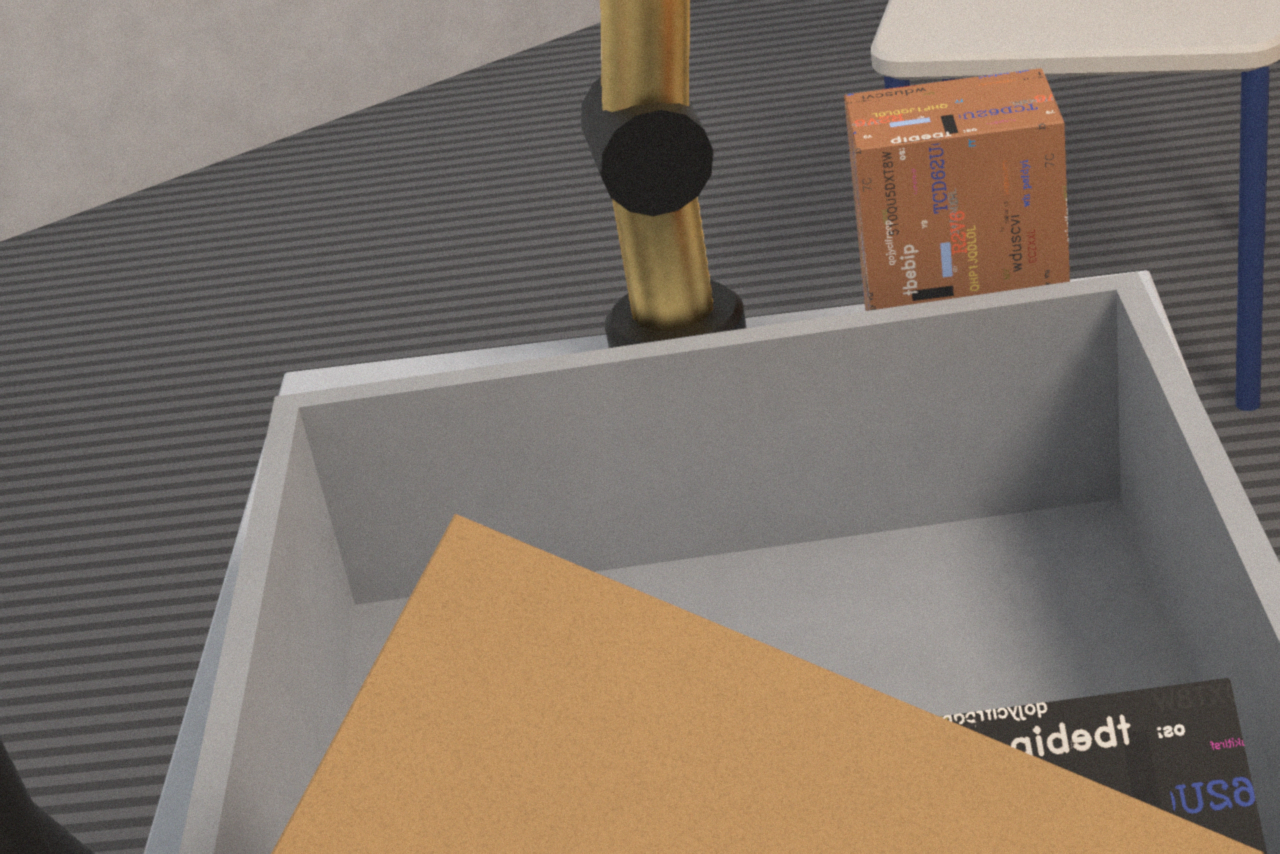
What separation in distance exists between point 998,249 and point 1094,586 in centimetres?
17.1

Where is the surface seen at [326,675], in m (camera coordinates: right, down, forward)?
(-0.141, 0.111, 0.919)

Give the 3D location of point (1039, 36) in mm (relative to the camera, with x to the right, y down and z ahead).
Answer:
(433, -423, 2222)

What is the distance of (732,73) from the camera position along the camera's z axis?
336.8cm

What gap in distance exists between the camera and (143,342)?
2905 millimetres

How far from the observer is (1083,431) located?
963 mm

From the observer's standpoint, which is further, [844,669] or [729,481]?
[729,481]

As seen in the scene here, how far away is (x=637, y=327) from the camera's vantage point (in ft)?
3.679

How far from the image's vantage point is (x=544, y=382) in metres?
0.937

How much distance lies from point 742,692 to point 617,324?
0.553 m

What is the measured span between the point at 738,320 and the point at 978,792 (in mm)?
557

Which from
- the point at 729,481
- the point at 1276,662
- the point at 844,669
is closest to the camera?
the point at 1276,662

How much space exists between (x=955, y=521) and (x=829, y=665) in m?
0.117

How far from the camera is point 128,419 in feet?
8.973

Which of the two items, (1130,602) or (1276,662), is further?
(1130,602)

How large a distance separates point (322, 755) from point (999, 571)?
0.321 m

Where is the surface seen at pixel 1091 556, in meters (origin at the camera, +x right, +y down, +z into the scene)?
(0.210, 0.060, 0.952)

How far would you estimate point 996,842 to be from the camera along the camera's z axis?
578 millimetres

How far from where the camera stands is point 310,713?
87.7 centimetres

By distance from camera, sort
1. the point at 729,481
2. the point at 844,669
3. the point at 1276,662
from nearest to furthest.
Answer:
the point at 1276,662
the point at 844,669
the point at 729,481

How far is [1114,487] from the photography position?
3.220 feet

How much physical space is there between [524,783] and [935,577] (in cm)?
43.4
